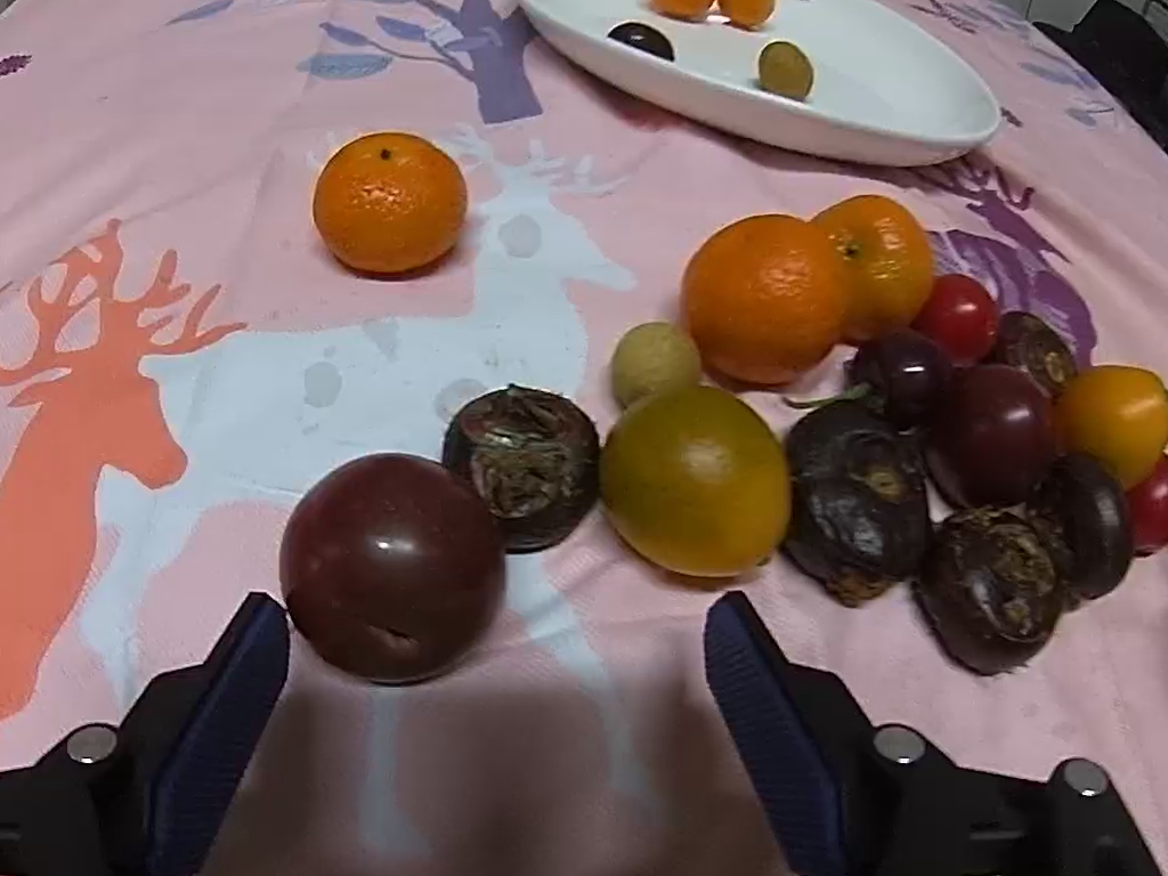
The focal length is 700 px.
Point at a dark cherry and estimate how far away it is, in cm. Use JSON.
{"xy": [388, 559], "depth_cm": 11.1}
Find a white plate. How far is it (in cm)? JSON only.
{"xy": [889, 100], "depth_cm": 29.9}
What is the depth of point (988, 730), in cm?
12.1
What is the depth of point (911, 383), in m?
0.149
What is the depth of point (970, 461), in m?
0.146
